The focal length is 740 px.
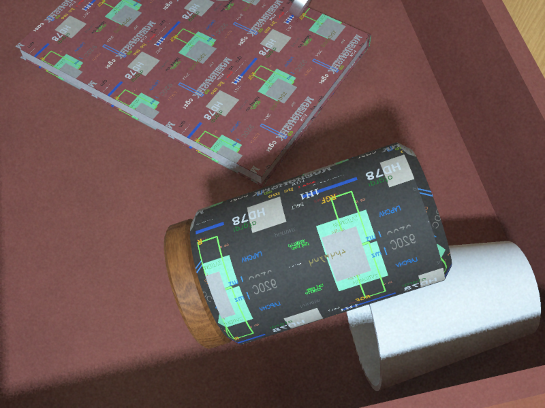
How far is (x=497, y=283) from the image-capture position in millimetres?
438

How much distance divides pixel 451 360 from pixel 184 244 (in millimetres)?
180

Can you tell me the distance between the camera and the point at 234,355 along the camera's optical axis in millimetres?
496

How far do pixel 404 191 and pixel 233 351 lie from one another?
19.3 cm

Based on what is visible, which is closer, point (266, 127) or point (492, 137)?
point (492, 137)

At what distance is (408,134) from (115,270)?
250mm

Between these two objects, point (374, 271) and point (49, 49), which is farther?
point (49, 49)

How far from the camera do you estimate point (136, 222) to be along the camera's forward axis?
55.0 cm

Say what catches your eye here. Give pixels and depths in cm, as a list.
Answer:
- book [204, 69]: 60.7 cm
- cup [448, 315]: 42.8 cm
- jar [307, 248]: 36.7 cm

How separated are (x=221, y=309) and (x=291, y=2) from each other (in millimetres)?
357

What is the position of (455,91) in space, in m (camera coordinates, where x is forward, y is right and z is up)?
(0.580, 0.143, 0.088)

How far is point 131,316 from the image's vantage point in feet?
1.677

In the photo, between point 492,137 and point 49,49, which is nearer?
point 492,137

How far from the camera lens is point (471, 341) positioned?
1.434 feet

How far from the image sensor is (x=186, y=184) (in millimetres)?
567

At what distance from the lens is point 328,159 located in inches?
22.70

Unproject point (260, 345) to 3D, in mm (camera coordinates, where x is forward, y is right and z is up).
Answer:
(499, -8, -95)

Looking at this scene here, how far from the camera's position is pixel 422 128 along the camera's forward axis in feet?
1.938
